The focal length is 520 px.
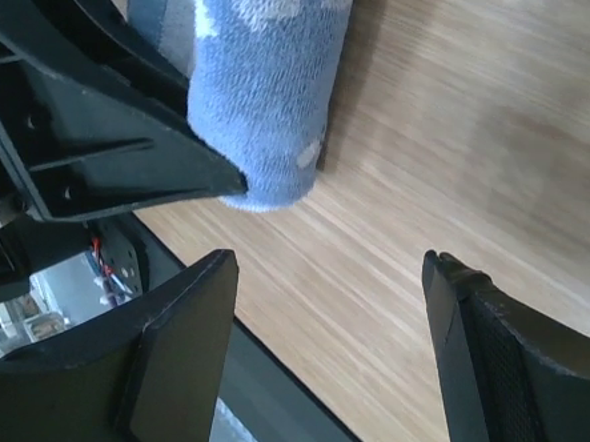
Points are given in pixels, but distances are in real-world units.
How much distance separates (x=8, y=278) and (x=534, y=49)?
407 mm

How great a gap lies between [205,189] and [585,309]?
0.133 metres

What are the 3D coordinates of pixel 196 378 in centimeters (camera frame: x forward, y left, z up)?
(11.3, 2.1, -3.3)

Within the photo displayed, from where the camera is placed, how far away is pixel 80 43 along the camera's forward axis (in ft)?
0.666

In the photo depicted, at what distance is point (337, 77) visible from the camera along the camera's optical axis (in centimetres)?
18.5

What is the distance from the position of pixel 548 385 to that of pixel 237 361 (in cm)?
32.2

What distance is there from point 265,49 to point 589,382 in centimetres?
11.8

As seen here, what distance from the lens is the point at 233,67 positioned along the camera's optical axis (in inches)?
5.91

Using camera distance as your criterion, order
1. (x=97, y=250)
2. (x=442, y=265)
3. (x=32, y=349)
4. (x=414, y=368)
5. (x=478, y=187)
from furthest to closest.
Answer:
(x=97, y=250)
(x=414, y=368)
(x=478, y=187)
(x=442, y=265)
(x=32, y=349)

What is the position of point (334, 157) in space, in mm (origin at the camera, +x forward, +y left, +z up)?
(204, -16, 25)

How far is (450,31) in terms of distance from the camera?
142 millimetres

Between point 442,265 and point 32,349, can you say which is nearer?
point 32,349

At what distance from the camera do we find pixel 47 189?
20.4 centimetres

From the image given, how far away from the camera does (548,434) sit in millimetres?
66

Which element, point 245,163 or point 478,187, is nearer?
point 478,187

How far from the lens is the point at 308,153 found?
18.4 cm

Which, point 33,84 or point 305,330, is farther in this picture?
point 305,330

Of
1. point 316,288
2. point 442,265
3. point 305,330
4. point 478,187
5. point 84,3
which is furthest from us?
point 305,330

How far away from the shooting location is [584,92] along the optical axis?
0.397ft

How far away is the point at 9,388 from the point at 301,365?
261 mm

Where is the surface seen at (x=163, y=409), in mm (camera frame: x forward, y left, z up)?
(94, 23, -33)

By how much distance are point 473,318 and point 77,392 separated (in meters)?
0.074

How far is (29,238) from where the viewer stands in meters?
0.429
